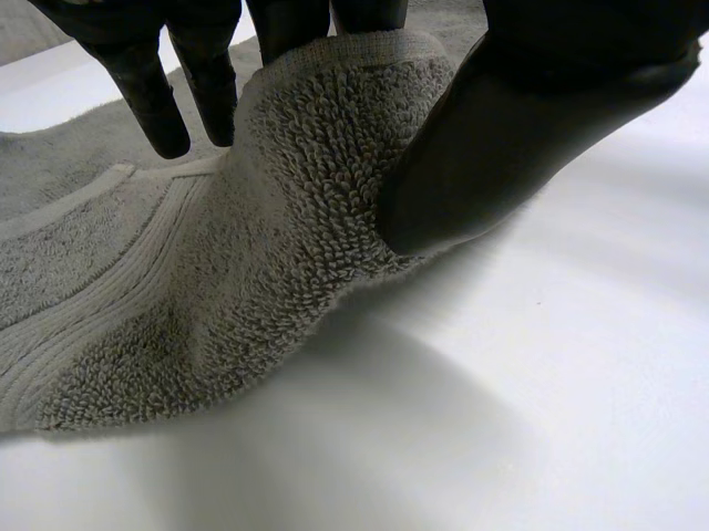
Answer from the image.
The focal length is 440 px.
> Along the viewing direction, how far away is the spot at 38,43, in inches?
23.0in.
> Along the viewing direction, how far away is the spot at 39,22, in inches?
22.8in.
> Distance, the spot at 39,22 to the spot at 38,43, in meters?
0.026m.
